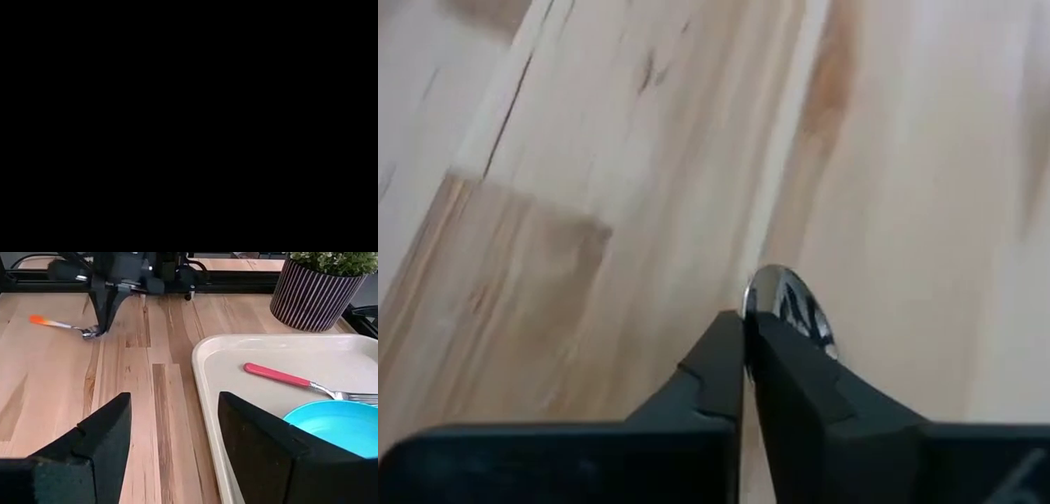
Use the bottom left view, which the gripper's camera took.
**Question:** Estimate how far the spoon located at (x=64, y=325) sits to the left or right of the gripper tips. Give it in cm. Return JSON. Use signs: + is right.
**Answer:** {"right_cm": -17.5}

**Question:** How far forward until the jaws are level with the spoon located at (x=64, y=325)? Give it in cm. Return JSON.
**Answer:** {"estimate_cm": 37.8}

